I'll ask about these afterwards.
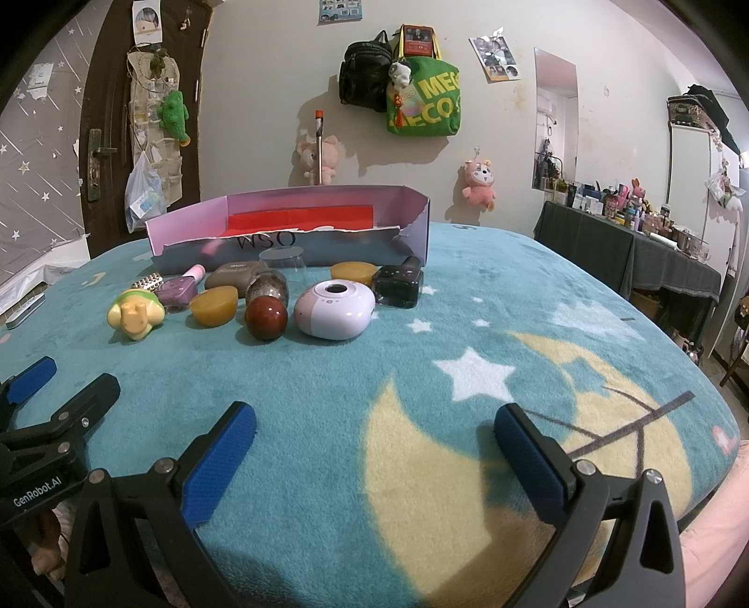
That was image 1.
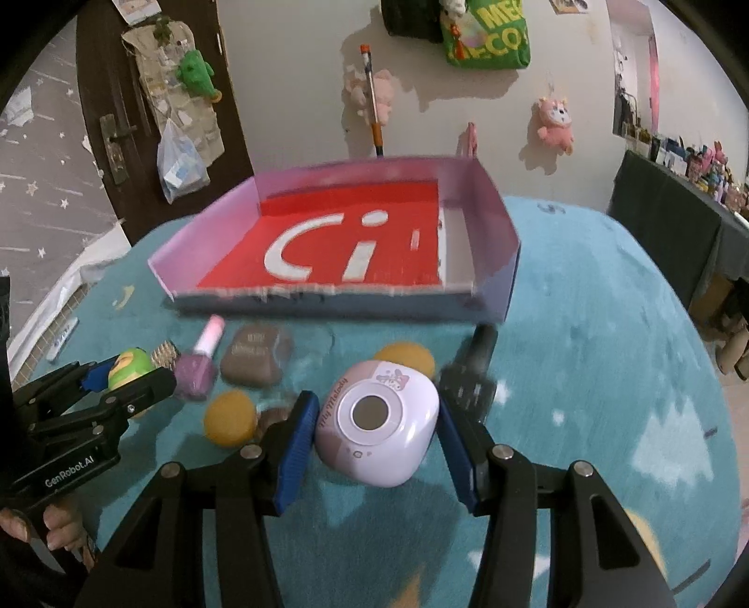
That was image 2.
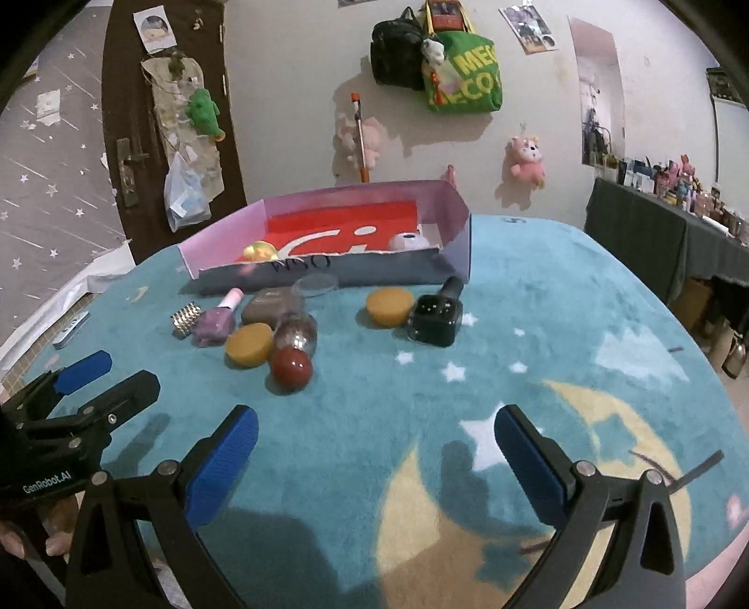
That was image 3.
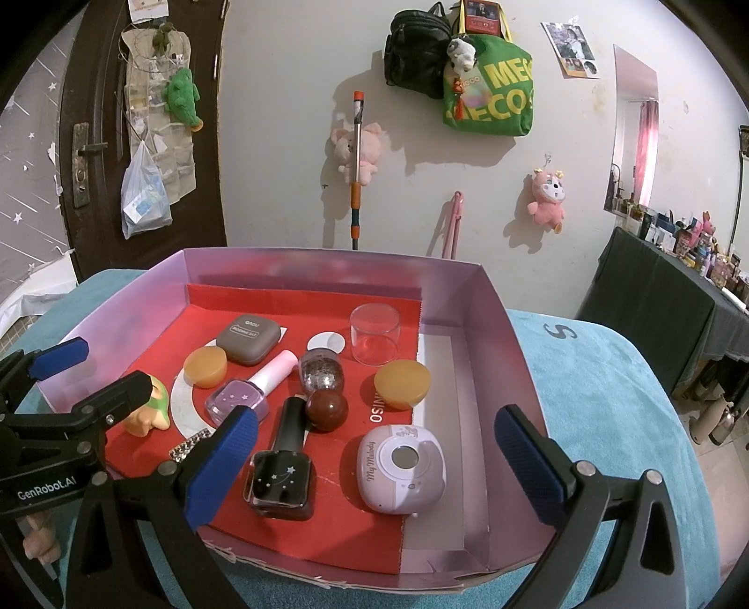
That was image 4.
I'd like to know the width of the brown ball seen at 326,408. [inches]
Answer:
1.0in
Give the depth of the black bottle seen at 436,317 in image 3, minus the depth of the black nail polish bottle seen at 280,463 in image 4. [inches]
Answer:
2.3in
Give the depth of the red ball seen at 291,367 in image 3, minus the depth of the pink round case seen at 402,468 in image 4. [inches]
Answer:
1.4in
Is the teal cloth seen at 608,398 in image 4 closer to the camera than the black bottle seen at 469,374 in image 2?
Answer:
no
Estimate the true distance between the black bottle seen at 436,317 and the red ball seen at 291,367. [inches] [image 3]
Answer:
3.8in
